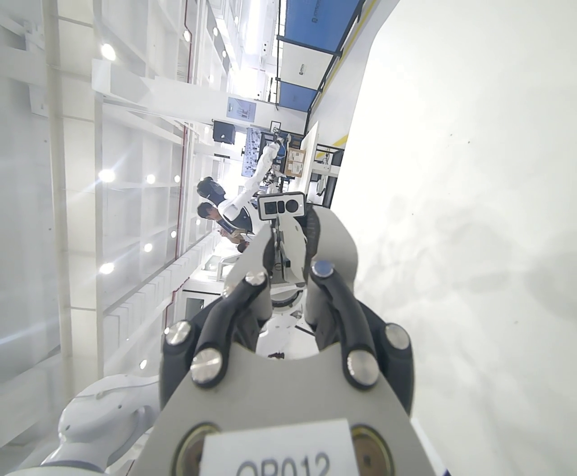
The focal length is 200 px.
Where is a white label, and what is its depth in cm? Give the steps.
Pixel: (319, 448)
Edges: (203, 447), (352, 447)
Span in the image = 352 - 203 = 149 px
True span ≈ 3.3 cm
Distance = focal length · true span / span in the image = 200 · 3.3 / 149 = 4.4 cm
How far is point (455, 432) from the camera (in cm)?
16.4
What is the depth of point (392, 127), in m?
0.318
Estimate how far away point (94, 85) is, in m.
2.371
